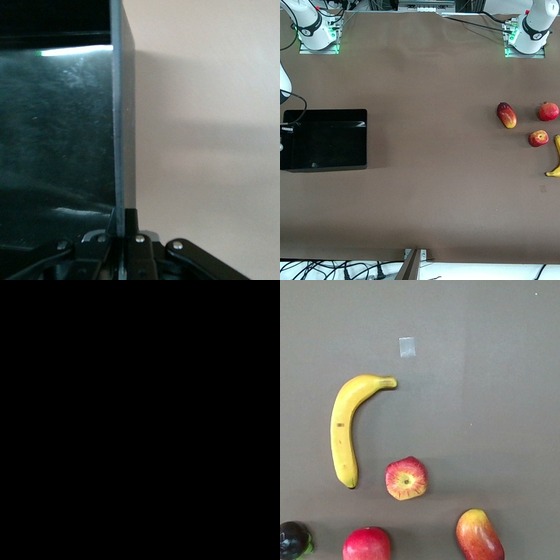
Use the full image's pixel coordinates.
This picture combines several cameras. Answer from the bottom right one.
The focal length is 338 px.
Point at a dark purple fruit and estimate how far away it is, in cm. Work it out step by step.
Pixel: (291, 541)
Edges: (281, 524), (298, 558)
Apparent size = sqrt((298 - 281)^2 + (558 - 524)^2) = 38 px
True size ≈ 6.2 cm
Depth = focal length * true size / apparent size = 338 * 6.2 / 38 = 55.1 cm
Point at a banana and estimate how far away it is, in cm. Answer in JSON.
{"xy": [345, 424], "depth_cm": 52.5}
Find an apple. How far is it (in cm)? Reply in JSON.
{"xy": [406, 478], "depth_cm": 51.0}
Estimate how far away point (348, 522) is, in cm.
58.2
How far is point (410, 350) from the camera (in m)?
0.535
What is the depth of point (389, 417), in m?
0.553
